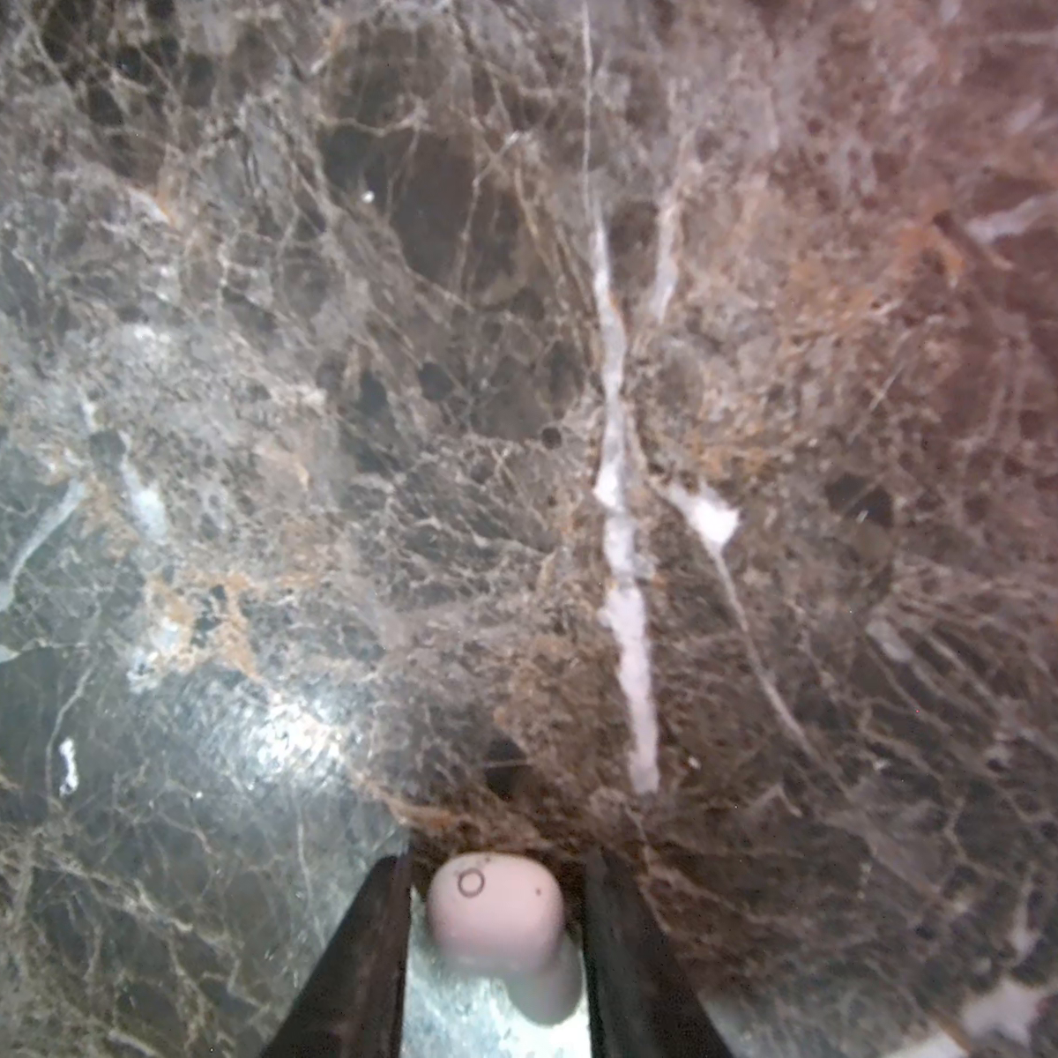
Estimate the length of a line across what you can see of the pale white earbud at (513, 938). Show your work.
True size ≈ 1.9 cm
Opposite edges: (445, 957), (565, 924)
Apparent size = √((565 − 445)² + (957 − 924)²) = 124 px
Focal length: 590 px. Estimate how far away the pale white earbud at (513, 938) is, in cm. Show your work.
Depth = focal length × true size ÷ apparent size = 590 × 1.9 ÷ 124 = 9.0 cm
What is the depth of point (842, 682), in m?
0.090
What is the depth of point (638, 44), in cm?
9.3
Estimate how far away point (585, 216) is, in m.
0.095
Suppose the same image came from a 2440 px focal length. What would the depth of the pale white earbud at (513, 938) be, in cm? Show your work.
Depth = focal length × true size ÷ apparent size = 2440 × 1.9 ÷ 124 = 37.4 cm
